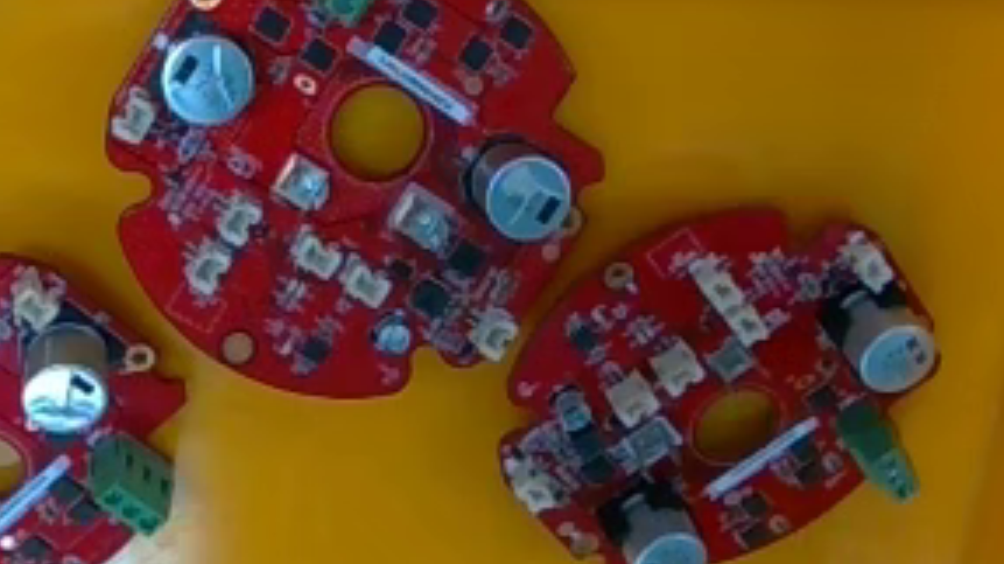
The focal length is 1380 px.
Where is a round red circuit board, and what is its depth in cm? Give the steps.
Position in the image: (627, 401)
Edges: (505, 475), (920, 308)
Size in the image = √((920 - 505)² + (475 - 308)²) = 447 px
Actual size ≈ 8.9 cm
Depth = focal length · actual size / size in the image = 1380 · 8.9 / 447 = 27.5 cm
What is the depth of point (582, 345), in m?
0.273
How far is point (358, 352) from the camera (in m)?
0.270
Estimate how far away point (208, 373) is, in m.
0.286
